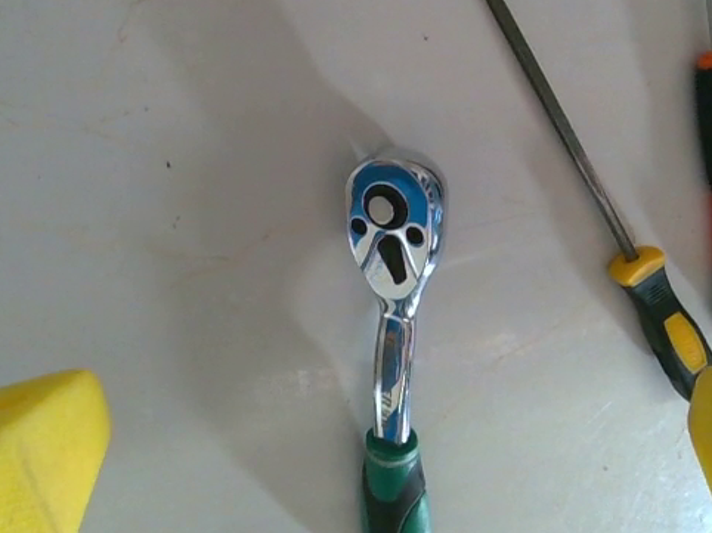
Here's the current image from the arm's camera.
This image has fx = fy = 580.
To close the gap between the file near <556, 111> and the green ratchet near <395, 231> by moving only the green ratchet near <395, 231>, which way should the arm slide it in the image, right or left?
right
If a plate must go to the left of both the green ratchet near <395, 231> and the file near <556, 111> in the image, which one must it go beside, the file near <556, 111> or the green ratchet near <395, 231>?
the green ratchet
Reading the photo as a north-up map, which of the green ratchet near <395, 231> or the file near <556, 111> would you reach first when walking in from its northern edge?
the file
